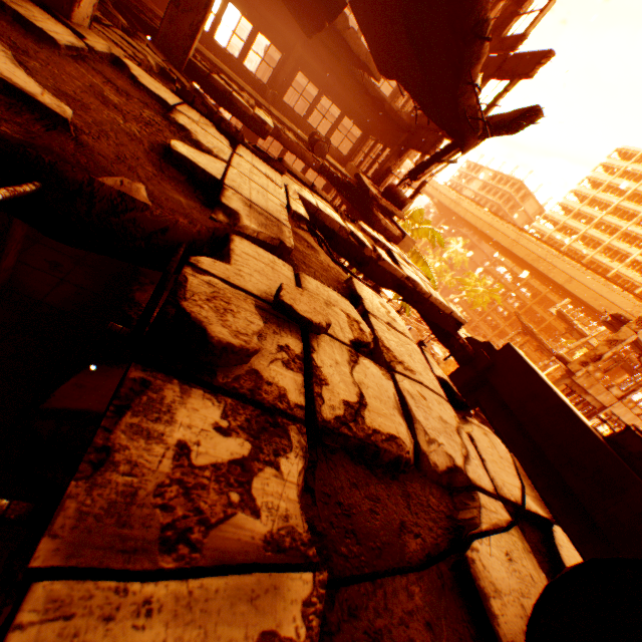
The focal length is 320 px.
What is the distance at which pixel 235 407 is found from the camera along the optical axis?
0.87 meters

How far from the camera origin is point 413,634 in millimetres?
799

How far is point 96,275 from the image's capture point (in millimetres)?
4883

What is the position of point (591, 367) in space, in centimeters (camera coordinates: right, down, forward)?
(1332, 230, 1582)

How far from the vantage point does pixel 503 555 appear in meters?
1.17

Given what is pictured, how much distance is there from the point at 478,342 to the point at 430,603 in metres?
6.08

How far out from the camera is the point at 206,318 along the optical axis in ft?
2.85

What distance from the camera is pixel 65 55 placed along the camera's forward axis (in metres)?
2.04

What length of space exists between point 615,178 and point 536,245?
27788 millimetres

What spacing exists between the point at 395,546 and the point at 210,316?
0.88m

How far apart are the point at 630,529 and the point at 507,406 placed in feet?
6.59

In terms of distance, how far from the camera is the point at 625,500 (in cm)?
375

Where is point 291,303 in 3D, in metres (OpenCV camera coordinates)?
(-0.12, -0.07, 1.31)

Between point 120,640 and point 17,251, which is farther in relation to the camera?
point 17,251

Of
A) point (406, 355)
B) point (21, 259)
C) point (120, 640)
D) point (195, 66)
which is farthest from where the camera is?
point (195, 66)

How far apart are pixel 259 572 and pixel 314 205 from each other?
3766 millimetres

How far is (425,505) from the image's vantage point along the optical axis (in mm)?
1206

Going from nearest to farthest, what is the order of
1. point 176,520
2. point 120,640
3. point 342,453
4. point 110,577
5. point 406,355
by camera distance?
point 120,640 < point 110,577 < point 176,520 < point 342,453 < point 406,355

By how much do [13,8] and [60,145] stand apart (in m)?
1.48

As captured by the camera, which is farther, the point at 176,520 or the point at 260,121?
the point at 260,121

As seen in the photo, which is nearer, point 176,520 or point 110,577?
point 110,577

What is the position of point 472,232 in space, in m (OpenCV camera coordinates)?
(33.82, -19.76, 71.44)

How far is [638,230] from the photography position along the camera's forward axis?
51.0 metres
